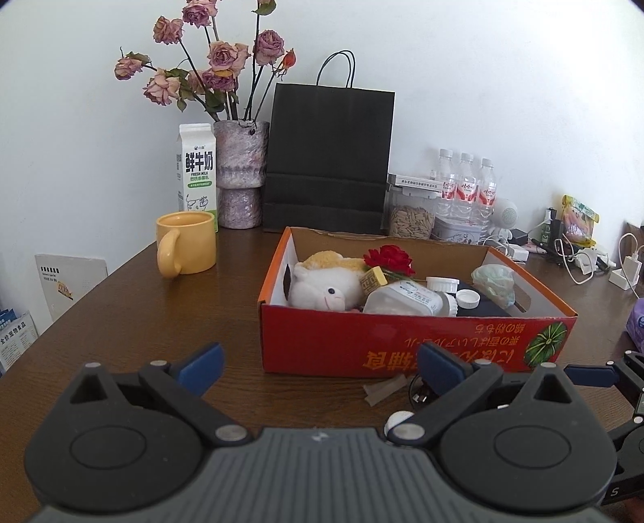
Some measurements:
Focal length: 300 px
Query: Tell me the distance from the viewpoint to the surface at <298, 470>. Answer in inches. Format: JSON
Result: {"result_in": 1.8}
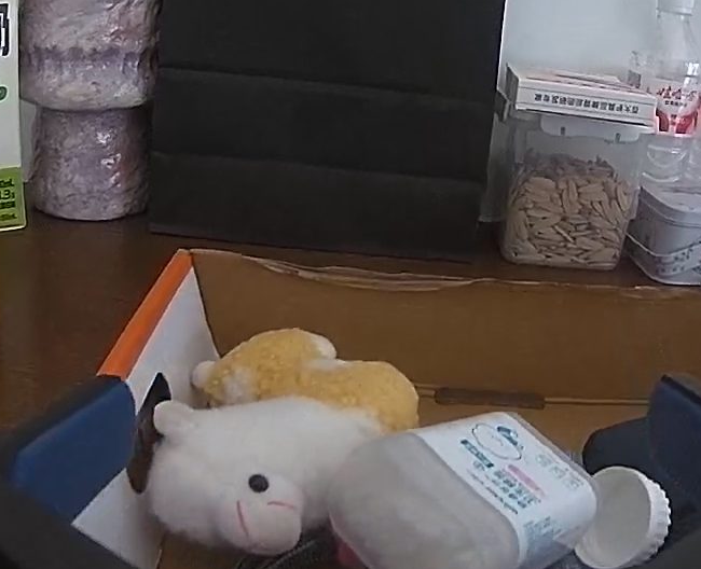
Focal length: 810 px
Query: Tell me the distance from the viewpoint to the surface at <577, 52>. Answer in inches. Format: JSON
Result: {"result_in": 26.2}
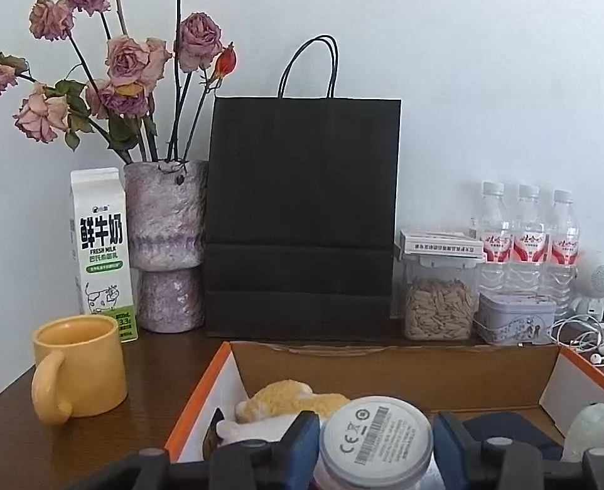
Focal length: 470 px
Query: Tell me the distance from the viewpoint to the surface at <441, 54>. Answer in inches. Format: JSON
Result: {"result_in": 26.8}
